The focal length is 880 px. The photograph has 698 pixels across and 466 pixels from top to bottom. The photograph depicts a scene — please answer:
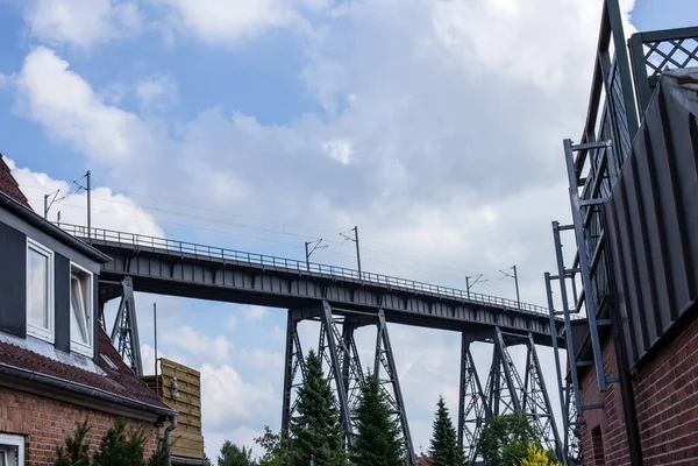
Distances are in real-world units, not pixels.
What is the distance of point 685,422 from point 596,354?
1.39 meters

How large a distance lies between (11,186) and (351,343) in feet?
114

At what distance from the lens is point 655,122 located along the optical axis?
4.61 metres

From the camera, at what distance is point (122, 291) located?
34.5 metres

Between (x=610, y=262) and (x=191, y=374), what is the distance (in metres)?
9.98

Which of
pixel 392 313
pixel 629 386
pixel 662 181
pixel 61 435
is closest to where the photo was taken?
pixel 662 181

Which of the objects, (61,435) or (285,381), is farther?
(285,381)

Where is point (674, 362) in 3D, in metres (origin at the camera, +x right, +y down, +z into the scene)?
(1.81, 0.72, 4.90)

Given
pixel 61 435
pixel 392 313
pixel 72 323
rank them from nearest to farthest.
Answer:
pixel 61 435 < pixel 72 323 < pixel 392 313

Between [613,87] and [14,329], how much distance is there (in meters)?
5.55

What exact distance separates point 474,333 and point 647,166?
151 ft

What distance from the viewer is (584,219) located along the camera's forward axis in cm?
916

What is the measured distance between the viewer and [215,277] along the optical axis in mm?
37344

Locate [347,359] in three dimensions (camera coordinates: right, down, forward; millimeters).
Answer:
(-83, 5972, 41656)

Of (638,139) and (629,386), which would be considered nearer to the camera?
(638,139)

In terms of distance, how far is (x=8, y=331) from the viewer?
7.86m

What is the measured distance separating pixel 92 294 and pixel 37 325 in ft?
5.57

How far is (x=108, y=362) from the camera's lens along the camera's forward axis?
10633 millimetres

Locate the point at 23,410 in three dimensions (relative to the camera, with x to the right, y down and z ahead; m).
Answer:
(-2.73, 1.49, 7.39)

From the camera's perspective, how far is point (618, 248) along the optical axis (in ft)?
20.8

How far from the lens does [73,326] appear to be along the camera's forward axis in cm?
960

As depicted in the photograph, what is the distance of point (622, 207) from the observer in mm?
5938

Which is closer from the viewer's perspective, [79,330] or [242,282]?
[79,330]
